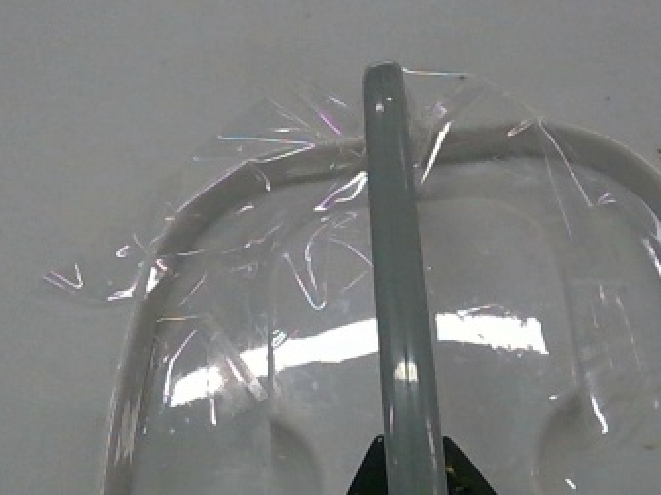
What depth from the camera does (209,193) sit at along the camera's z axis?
14.7cm

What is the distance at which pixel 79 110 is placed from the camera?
0.166 m

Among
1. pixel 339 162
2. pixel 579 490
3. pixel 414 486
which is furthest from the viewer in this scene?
pixel 339 162

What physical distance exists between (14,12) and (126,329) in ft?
0.299

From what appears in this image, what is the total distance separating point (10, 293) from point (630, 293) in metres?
0.108

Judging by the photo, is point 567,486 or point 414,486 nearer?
point 414,486

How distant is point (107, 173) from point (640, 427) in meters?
0.106

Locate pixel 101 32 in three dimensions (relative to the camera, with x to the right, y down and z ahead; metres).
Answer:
(-0.050, -0.047, 0.176)

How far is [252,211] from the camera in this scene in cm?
14.4

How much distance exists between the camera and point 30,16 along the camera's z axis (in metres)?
0.184

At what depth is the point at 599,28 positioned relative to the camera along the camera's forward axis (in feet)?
0.500

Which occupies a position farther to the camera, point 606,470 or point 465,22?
point 465,22

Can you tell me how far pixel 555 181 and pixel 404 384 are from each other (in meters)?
0.070

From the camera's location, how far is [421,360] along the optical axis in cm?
8.0

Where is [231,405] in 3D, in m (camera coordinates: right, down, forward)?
(-0.016, 0.025, 0.126)

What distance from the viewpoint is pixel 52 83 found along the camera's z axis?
172mm

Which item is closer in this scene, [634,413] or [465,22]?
[634,413]

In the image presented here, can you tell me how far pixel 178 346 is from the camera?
0.438ft

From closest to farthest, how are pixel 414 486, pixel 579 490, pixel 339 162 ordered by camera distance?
pixel 414 486 < pixel 579 490 < pixel 339 162

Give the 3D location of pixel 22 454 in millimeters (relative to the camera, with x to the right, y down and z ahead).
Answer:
(-51, 34, 130)

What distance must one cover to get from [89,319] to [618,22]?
113mm

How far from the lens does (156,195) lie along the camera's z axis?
0.495 ft
